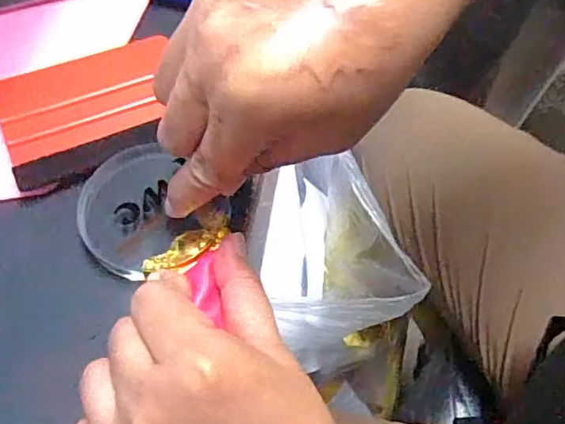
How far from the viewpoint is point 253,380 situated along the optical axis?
0.18 meters

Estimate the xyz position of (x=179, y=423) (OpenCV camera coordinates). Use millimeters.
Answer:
(-31, 64, 167)

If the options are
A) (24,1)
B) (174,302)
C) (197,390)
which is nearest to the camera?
(197,390)

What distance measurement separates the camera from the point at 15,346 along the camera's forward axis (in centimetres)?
24.1

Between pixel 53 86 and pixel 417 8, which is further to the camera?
pixel 53 86

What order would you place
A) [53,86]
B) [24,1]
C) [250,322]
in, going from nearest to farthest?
[250,322] < [53,86] < [24,1]

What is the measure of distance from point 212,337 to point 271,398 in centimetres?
2.8

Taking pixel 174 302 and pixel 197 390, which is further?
pixel 174 302

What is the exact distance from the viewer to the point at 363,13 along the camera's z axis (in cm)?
17.4

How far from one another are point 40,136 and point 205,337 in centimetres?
16.3

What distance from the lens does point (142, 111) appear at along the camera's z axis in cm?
29.0

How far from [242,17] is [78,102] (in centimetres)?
14.9

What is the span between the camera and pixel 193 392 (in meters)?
0.17

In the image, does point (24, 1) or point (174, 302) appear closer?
point (174, 302)

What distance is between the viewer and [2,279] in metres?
0.26

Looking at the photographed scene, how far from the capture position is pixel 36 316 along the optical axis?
0.813 feet

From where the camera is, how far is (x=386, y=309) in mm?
442

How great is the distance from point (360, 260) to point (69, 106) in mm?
303

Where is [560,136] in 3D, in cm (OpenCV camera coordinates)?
(57.1, -15.5, 116.8)

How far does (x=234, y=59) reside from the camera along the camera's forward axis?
0.17 meters

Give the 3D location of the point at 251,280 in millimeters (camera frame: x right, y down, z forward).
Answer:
(-13, 28, 230)

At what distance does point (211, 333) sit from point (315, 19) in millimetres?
104
